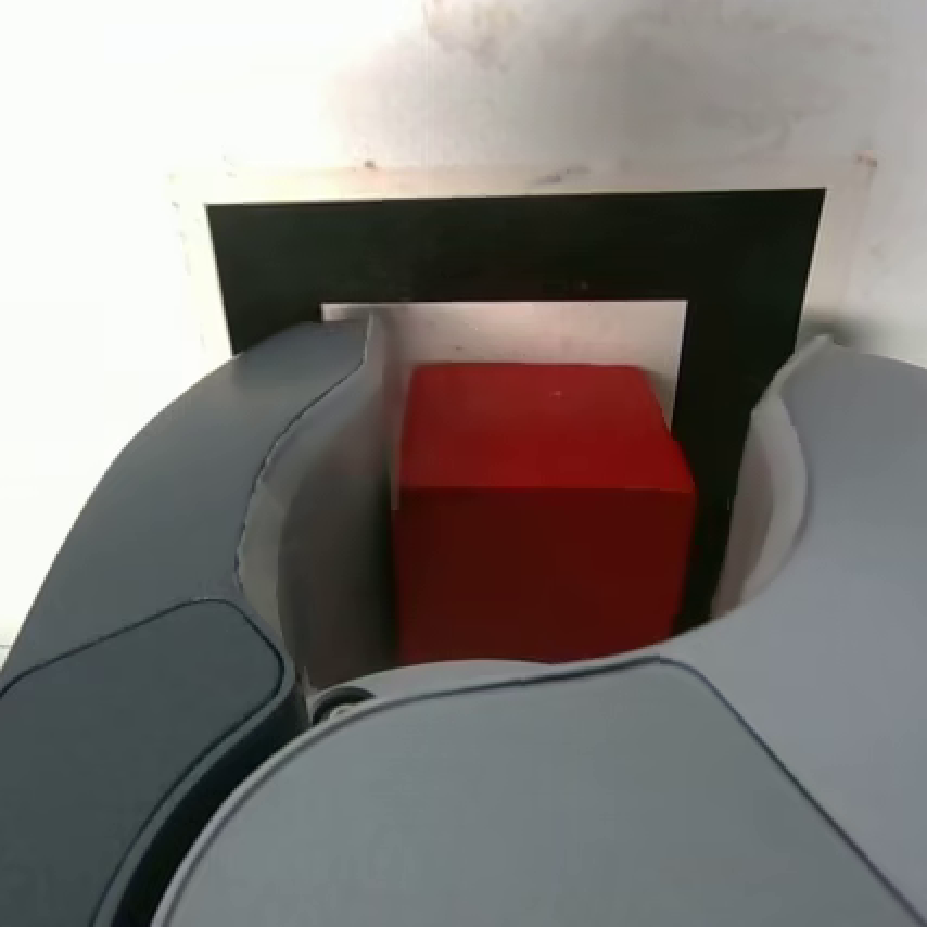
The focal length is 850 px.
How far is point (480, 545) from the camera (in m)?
0.121
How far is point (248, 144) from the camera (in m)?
0.135
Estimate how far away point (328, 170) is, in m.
0.136
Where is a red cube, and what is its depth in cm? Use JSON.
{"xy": [539, 504], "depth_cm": 11.7}
